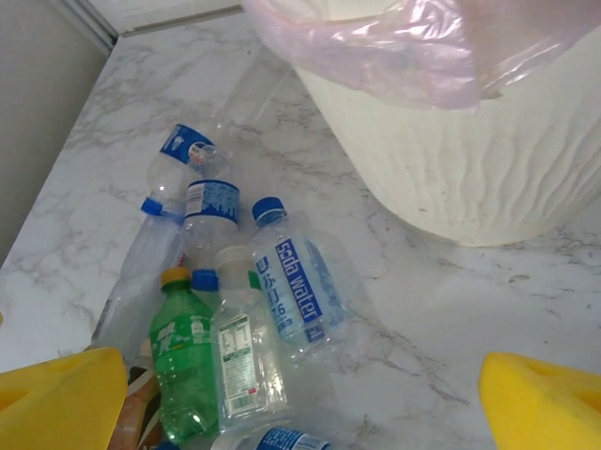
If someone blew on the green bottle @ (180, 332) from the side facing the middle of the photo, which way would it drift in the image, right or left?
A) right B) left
B)
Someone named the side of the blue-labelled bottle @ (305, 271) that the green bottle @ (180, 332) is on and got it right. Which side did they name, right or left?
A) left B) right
A)
